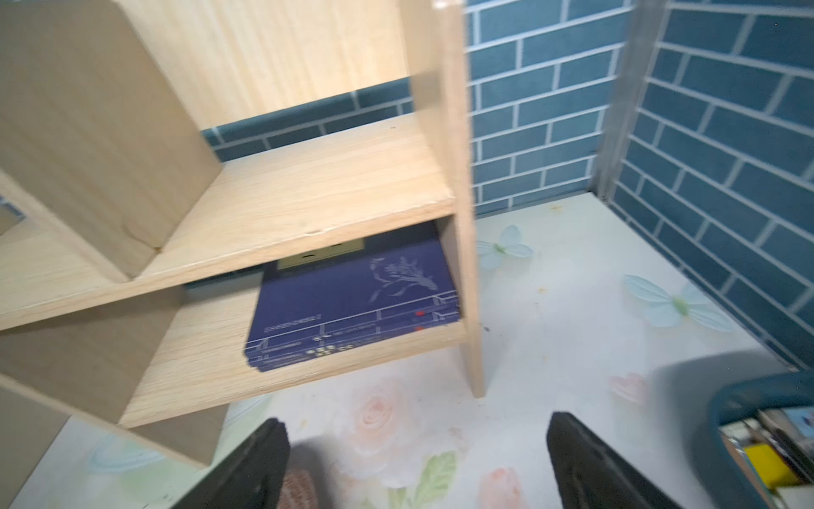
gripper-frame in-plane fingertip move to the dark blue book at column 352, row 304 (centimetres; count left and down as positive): 5, 6
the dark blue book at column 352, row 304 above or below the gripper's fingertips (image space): above
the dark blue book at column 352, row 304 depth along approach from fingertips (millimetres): 151
